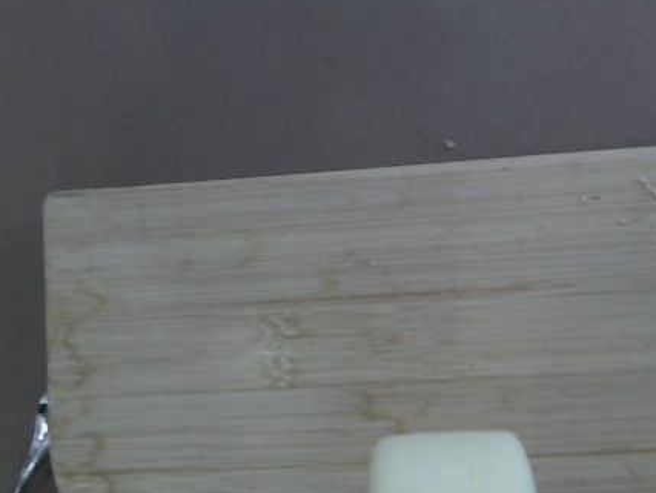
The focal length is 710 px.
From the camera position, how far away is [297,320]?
8.47 inches

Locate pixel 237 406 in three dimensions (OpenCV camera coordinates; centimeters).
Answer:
(-2.7, 4.8, 21.7)

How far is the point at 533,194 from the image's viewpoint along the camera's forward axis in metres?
0.206

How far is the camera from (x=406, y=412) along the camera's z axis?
0.683 feet

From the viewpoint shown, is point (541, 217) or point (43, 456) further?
point (43, 456)

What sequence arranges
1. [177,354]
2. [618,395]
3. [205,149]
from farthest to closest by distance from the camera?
[205,149] > [177,354] > [618,395]

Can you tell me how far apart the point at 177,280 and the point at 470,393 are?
0.095 m

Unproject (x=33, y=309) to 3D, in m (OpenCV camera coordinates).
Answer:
(-0.098, 0.021, 0.248)

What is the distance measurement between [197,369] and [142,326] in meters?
0.022

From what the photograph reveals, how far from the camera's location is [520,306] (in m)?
0.205

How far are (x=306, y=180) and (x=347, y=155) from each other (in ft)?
0.071

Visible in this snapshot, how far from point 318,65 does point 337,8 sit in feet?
0.067

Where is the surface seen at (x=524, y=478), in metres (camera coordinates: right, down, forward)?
(0.036, 0.043, 0.130)

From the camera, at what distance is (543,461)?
20.1cm

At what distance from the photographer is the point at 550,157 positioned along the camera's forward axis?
207 millimetres

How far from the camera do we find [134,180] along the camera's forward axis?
245 mm

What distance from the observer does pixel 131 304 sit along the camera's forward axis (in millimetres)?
224

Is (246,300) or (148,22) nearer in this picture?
(246,300)

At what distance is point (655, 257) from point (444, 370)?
0.070 meters

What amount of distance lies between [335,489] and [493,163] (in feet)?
0.350

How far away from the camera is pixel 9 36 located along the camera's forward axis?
0.257 metres

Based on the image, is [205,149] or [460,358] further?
[205,149]

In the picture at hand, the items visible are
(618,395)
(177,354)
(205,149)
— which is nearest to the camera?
(618,395)
